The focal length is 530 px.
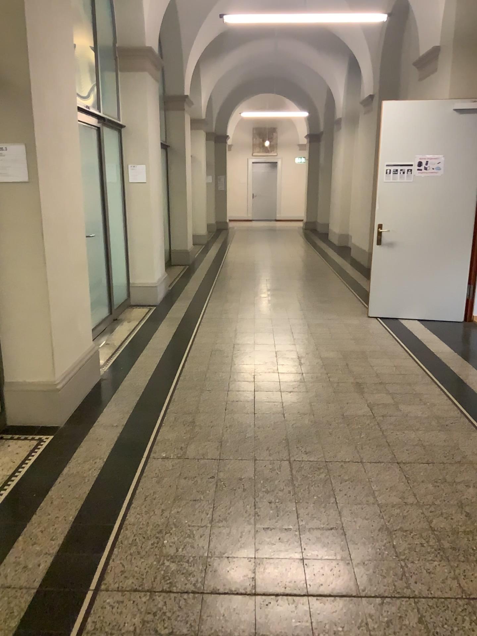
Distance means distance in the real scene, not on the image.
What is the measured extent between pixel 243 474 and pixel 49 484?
101 cm

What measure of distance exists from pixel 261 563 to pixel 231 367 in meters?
2.38

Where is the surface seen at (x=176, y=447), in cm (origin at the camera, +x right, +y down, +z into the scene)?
(-36, 81, 312)

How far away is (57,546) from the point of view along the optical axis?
89.1 inches

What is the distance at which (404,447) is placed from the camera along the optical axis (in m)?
3.11

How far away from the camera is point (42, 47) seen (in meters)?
3.07

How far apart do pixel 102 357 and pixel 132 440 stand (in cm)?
124

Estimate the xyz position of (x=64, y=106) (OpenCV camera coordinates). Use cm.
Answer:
(-107, -126, 327)

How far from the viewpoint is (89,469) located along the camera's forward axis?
113 inches

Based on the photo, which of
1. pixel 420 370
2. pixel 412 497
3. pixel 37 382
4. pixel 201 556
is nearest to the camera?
pixel 201 556

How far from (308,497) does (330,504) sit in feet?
0.39

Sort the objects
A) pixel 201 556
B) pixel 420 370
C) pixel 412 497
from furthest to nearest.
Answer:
1. pixel 420 370
2. pixel 412 497
3. pixel 201 556

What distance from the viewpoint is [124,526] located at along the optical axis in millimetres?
2395

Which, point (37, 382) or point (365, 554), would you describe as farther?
point (37, 382)

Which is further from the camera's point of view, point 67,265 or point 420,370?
point 420,370

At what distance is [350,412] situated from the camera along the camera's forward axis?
3596mm

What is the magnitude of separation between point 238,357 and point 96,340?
1.24m

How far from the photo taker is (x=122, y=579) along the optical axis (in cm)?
209

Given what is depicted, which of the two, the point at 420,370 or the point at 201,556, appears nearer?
the point at 201,556

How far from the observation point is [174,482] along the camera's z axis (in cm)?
276

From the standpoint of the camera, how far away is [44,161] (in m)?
3.21

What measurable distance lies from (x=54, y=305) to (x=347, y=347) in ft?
9.02

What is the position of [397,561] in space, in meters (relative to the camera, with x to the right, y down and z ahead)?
(0.66, 1.03, 2.18)
